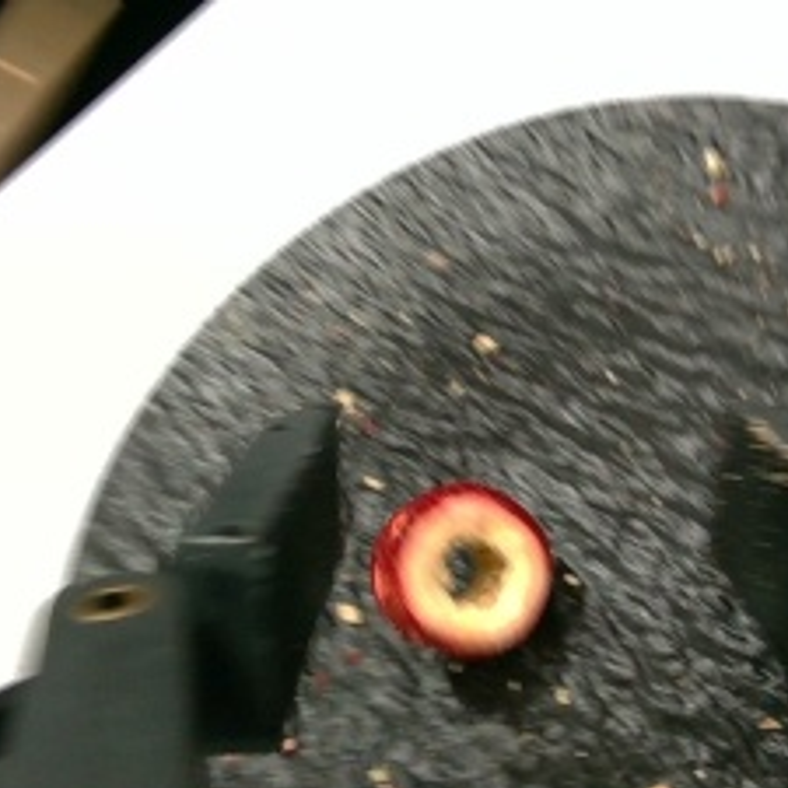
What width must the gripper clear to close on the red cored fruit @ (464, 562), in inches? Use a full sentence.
A gripper closing on the red cored fruit @ (464, 562) needs an opening of about 1.2 in.
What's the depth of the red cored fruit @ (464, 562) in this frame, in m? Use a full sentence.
The red cored fruit @ (464, 562) appears at a camera distance of 0.131 m.
